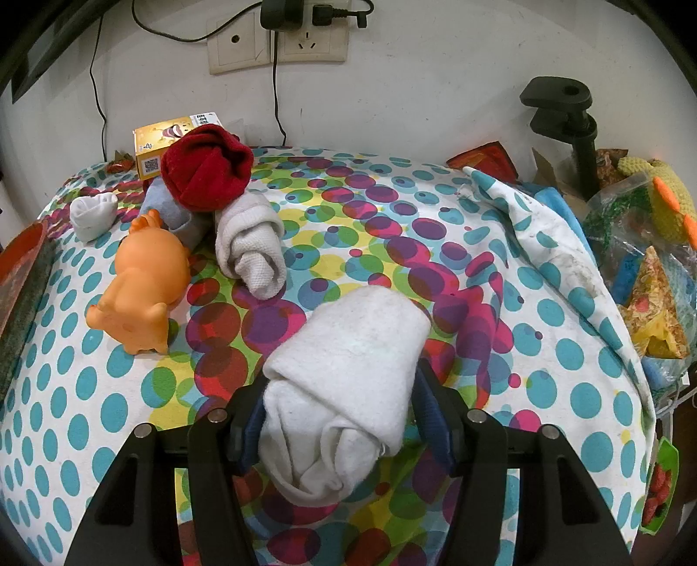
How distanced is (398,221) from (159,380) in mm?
197

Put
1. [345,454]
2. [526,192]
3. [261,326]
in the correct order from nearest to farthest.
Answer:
[345,454]
[261,326]
[526,192]

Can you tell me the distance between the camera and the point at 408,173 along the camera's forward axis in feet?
0.856

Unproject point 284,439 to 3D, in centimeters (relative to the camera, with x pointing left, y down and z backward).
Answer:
(2.1, 4.7, -7.7)

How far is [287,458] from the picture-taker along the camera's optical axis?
2.96 inches

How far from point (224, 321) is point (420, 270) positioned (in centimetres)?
12.5

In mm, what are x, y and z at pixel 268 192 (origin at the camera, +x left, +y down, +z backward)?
(73, -95, -226)

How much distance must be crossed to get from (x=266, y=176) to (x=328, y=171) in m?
0.064

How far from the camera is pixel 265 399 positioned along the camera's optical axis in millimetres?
84

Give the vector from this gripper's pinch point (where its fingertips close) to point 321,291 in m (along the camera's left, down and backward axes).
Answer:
(0.016, -0.039, -0.028)

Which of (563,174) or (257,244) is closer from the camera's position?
(257,244)

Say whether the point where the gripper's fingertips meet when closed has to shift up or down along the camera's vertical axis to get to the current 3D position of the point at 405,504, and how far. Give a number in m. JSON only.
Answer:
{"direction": "down", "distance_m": 0.051}

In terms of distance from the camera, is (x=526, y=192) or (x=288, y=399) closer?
(x=288, y=399)

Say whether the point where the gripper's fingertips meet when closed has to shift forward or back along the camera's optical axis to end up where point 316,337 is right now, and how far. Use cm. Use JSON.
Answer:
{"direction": "back", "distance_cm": 3.9}

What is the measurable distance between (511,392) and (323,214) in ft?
0.592

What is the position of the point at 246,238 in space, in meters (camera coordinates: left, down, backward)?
(0.053, -0.030, -0.134)

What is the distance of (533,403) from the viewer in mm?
113

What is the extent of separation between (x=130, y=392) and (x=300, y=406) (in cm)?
11.2

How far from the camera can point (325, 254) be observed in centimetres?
17.7

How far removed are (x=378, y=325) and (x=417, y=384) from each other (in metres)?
0.029

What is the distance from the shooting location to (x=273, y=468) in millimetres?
75

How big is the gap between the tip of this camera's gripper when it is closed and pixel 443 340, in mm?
54

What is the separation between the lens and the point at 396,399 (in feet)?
0.263

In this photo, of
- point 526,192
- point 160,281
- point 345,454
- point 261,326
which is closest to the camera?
point 345,454

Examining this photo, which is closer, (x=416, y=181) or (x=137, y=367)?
(x=137, y=367)

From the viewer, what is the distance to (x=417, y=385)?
9.6cm

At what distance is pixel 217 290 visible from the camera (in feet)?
0.507
